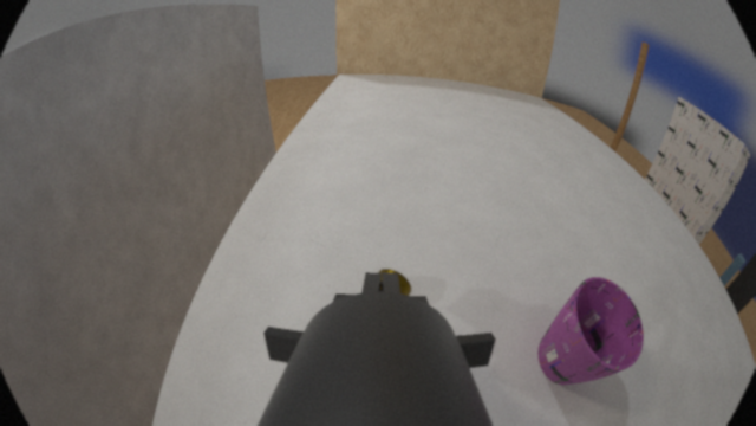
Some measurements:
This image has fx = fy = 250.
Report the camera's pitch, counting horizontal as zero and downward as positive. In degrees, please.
41
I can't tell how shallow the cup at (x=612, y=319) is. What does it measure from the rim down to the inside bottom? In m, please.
0.06
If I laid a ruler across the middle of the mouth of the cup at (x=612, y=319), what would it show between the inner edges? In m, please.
0.07
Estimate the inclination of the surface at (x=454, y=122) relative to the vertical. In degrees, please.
90
